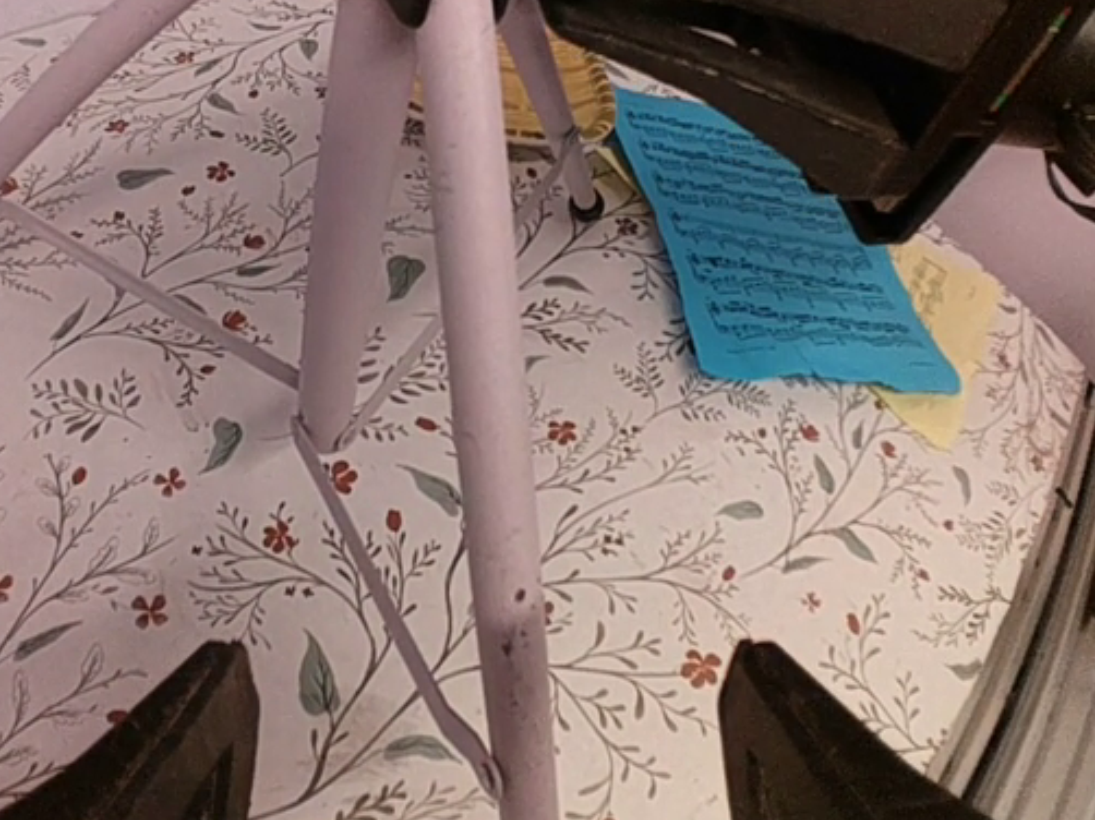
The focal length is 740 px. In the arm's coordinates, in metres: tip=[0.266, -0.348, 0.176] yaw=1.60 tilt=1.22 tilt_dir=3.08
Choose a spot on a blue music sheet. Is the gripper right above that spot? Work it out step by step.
Blue music sheet: at (786, 295)
Going straight down, the gripper lands at: (366, 794)
Error right in the image: about 0.226 m
Error up in the image: about 0.276 m
Image right, in the arm's axes = (cos(yaw), sin(yaw)) = (cos(1.60), sin(1.60)) = (-0.029, 1.000)
Image up, in the arm's axes = (-sin(yaw), cos(yaw)) = (-1.000, -0.029)
Move = error right * image right + error up * image up = 0.226 * (-0.029, 1.000) + 0.276 * (-1.000, -0.029) = (-0.283, 0.218) m
New position = tip + move = (0.266, -0.348) + (-0.283, 0.218) = (-0.017, -0.130) m
Length of the move = sqrt((-0.283)^2 + 0.218^2) = 0.357 m
Lined up (within 0.02 m)? 0.357 >= 0.02, so no
